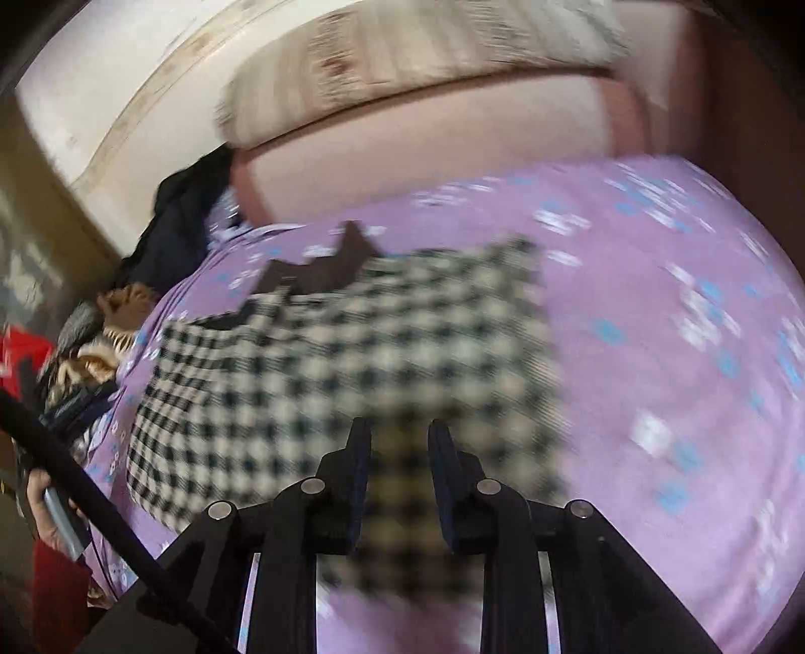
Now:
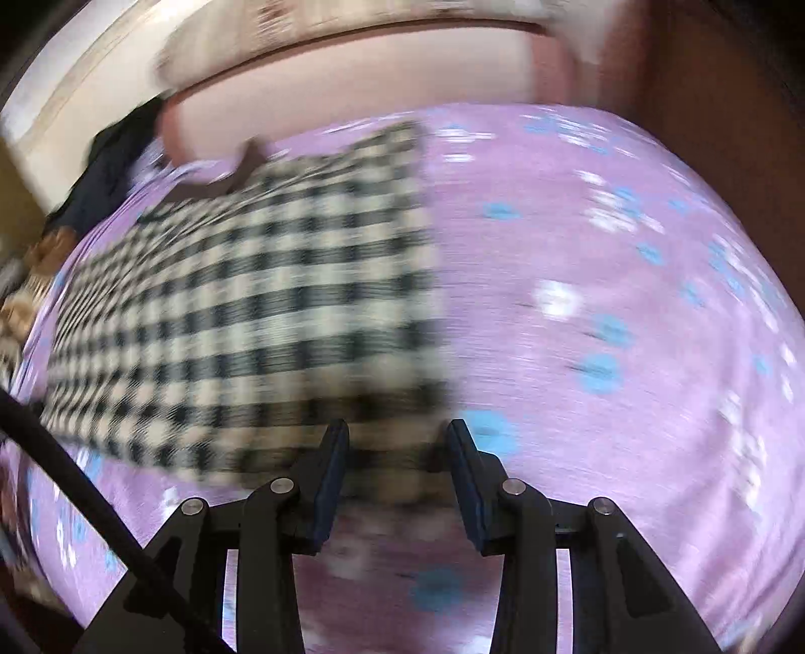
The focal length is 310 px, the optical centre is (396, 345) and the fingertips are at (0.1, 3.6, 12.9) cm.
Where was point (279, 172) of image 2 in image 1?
[389, 270]
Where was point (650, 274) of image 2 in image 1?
[726, 389]
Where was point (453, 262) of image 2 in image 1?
[571, 397]
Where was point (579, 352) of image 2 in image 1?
[664, 481]
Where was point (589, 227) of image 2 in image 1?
[680, 344]
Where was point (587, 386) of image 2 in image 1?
[662, 509]
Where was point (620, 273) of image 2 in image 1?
[703, 396]
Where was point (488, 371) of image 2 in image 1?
[594, 498]
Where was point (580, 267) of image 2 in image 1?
[672, 395]
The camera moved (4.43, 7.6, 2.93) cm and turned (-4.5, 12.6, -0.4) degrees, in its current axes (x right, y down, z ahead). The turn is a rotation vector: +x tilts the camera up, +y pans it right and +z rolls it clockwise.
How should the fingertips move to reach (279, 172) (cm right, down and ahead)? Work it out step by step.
In image 1: (389, 270)
Lens distortion: too large to triangulate
Depth by eye ≈ 25.1 cm
Right of the camera ≈ -11.4 cm
Down from the camera ≈ -16.8 cm
Offset = (right, down, depth) - fingertips = (-11.4, -16.8, 25.1) - (0.1, 3.6, 12.9) = (-11.5, -20.4, 12.2) cm
Between the fingers? no
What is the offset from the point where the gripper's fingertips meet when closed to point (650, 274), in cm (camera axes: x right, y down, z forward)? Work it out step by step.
In image 1: (726, 389)
Lens distortion: too large to triangulate
Depth by eye ≈ 16.3 cm
Right of the camera ≈ 18.3 cm
Down from the camera ≈ -5.1 cm
Offset = (right, down, depth) - fingertips = (18.3, -5.1, 16.3) - (0.1, 3.6, 12.9) = (18.2, -8.7, 3.4) cm
Between the fingers? no
